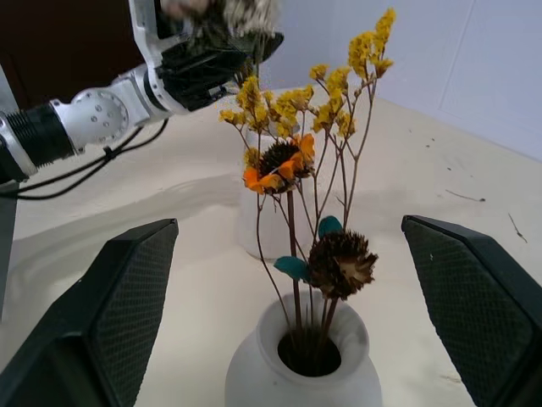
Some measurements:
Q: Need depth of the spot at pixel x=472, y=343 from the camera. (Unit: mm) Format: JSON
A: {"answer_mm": 70}
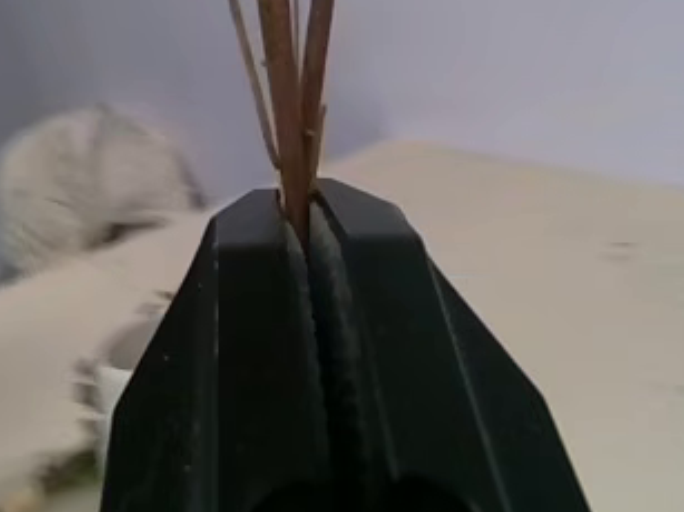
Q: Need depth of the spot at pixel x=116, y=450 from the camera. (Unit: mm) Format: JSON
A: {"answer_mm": 62}
